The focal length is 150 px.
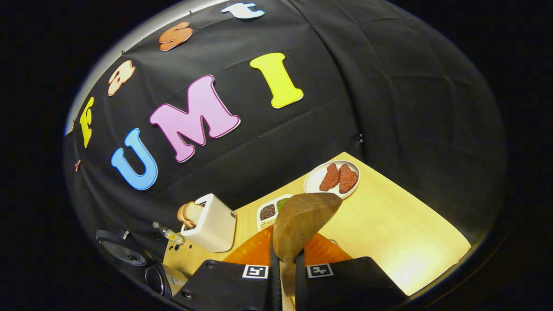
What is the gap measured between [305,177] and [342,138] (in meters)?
0.398

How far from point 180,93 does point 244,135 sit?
0.380 m

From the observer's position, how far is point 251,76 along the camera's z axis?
588 mm

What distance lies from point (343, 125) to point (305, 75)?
1.264 feet

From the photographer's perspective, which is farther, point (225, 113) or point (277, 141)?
point (277, 141)

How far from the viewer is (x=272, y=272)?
0.200 feet

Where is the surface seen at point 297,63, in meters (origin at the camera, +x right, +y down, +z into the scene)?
(0.096, -0.529, 0.621)

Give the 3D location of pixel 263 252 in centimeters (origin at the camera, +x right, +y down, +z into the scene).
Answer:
(-1.0, 7.5, 8.3)

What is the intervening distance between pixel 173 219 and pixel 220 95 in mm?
793

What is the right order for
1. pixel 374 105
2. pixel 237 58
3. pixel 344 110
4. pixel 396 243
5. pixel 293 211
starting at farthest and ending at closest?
pixel 344 110, pixel 374 105, pixel 237 58, pixel 396 243, pixel 293 211

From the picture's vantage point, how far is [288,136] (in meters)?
0.716

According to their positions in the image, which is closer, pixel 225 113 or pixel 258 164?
pixel 225 113

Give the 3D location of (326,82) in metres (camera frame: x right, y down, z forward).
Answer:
(0.260, -0.450, 0.691)

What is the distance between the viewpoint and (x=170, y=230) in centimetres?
50.8

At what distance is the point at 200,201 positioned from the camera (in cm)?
50.5

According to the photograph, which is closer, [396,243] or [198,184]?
[396,243]

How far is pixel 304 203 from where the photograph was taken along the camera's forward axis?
3.34 inches

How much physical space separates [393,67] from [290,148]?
0.701 m

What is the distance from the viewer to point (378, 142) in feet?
2.438

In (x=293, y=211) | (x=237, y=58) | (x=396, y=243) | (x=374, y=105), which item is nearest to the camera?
(x=293, y=211)

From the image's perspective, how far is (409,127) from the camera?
19.90 inches

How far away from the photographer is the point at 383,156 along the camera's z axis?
0.750 m

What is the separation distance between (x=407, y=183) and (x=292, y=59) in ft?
3.397
